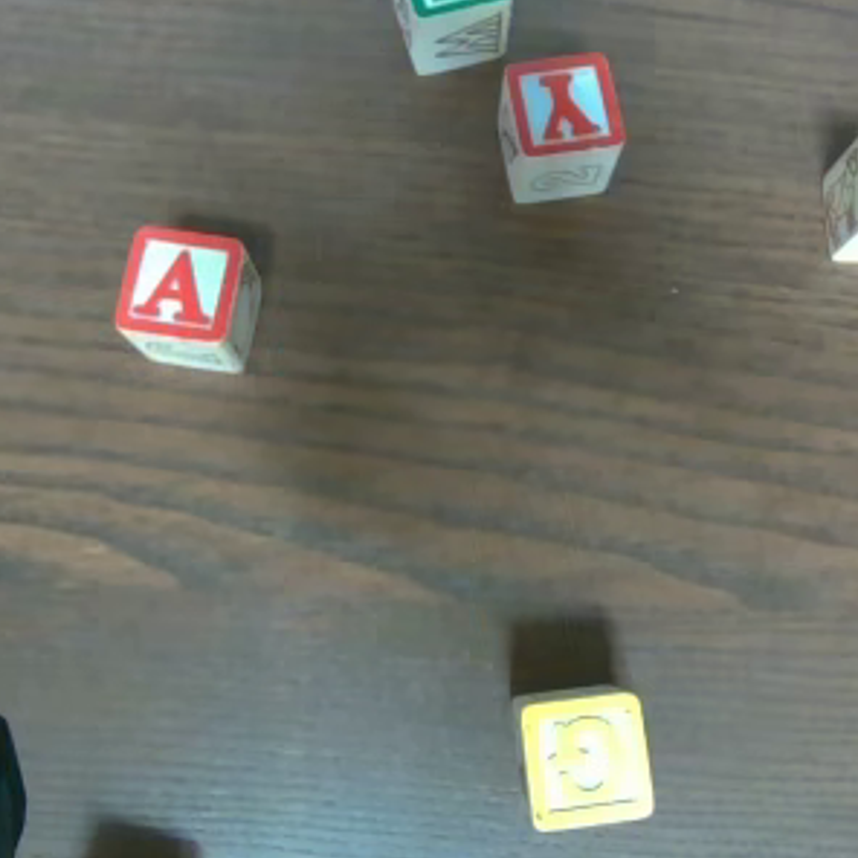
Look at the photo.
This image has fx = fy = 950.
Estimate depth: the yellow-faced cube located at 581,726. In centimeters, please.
Roughly 23.2 centimeters.
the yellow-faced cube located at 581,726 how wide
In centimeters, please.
About 3.0 centimeters across.
